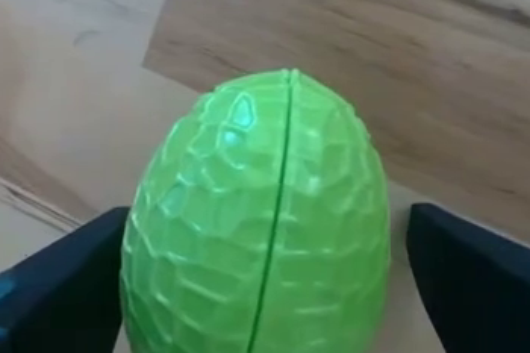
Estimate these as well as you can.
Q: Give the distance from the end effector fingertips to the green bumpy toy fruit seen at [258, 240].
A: Roughly 36 mm
